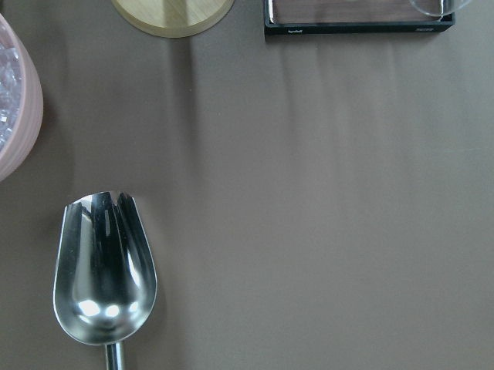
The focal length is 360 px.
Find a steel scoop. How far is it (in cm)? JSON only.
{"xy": [105, 274], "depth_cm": 34.6}
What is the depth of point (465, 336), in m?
0.389
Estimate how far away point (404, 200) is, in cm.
39.6
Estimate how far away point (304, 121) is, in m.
0.396
